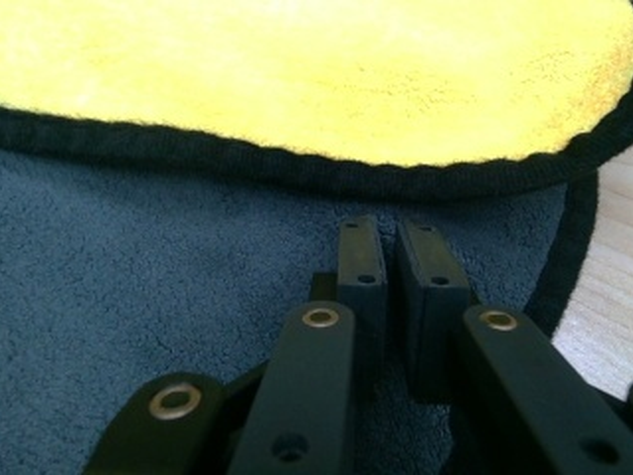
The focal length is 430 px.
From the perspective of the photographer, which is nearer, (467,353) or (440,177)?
(467,353)

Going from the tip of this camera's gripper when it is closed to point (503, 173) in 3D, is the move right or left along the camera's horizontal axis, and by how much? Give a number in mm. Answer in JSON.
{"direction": "right", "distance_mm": 27}

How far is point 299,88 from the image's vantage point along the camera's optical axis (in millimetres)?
120

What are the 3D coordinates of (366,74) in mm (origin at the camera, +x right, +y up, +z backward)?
(15, 47, -124)

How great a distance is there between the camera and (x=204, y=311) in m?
0.09

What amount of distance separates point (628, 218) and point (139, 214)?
136 mm

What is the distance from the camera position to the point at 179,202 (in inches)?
4.11

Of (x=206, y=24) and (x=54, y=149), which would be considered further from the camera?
(x=206, y=24)

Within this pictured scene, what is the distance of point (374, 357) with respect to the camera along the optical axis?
0.08 metres

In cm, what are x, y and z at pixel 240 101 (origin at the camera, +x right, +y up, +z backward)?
(-2.0, 3.6, -11.7)

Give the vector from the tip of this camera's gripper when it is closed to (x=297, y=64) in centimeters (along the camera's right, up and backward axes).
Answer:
(-2.3, 5.7, -1.4)

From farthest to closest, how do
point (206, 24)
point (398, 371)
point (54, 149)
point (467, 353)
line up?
point (206, 24), point (54, 149), point (398, 371), point (467, 353)

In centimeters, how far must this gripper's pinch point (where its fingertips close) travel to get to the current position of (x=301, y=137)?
3.9

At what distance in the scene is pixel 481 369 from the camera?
0.193ft

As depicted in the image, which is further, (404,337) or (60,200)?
(60,200)

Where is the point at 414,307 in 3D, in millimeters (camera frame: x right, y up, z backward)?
(17, -12, -75)

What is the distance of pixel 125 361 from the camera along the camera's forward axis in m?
0.09

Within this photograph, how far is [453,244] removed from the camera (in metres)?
0.10

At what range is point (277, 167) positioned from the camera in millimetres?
106

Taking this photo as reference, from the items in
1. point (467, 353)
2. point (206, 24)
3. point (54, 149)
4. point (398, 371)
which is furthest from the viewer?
point (206, 24)

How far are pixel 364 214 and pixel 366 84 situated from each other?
42mm

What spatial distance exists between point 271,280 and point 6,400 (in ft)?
0.18

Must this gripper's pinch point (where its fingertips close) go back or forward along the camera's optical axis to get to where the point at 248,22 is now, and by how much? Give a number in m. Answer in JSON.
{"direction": "forward", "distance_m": 0.023}

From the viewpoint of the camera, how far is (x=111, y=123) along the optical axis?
0.11m

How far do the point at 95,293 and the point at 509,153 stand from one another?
10.3 cm
